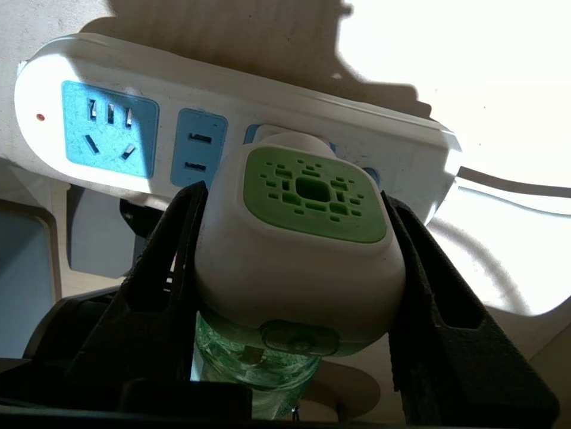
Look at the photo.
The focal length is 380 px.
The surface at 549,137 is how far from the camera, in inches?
7.6 inches.
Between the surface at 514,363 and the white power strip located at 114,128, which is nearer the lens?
The surface at 514,363.
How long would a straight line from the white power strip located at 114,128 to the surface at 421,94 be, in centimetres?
13.5 centimetres.
